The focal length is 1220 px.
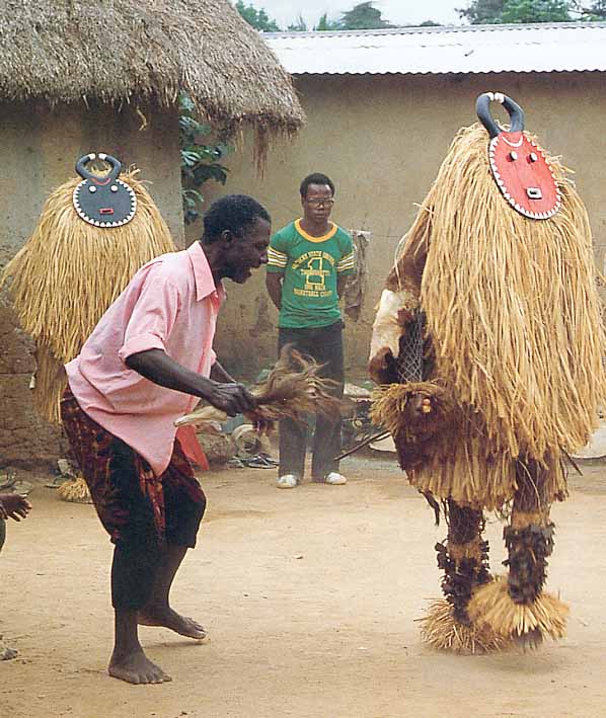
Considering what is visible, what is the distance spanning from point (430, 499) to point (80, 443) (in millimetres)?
1183

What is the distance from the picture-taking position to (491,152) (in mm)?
3863

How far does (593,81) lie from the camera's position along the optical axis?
9969 mm

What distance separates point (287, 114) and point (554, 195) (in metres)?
4.48

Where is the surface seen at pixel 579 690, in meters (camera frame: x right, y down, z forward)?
(0.84, 1.01, 3.71)

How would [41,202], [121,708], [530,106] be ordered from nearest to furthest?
1. [121,708]
2. [41,202]
3. [530,106]

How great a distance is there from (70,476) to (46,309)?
49.6 inches

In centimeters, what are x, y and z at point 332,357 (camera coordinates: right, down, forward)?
(19, -1, 766)

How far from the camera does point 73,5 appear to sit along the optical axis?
7402 mm

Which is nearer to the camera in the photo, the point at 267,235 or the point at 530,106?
the point at 267,235

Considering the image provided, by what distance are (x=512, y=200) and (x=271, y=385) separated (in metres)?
0.98

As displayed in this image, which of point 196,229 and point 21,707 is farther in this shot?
point 196,229

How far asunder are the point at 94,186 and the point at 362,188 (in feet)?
13.5

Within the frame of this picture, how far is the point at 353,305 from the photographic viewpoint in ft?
27.3

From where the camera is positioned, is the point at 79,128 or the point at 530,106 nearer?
the point at 79,128

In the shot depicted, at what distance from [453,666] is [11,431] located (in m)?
4.30

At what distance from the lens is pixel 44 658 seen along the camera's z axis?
4.11 m

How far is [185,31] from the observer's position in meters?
7.80

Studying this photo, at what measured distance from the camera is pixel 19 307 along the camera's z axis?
6840 mm

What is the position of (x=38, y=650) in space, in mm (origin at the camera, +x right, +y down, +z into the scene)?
(-911, 1004, 4203)

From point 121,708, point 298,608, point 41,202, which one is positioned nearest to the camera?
point 121,708

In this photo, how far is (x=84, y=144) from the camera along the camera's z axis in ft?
25.1

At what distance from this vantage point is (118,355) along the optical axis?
3.80m
